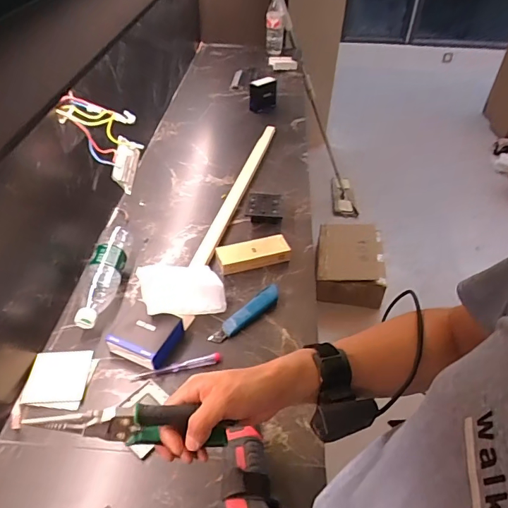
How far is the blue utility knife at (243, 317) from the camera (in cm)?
75.9
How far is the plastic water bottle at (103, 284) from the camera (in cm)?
80.4
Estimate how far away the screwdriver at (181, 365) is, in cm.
67.8
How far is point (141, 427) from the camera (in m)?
0.398
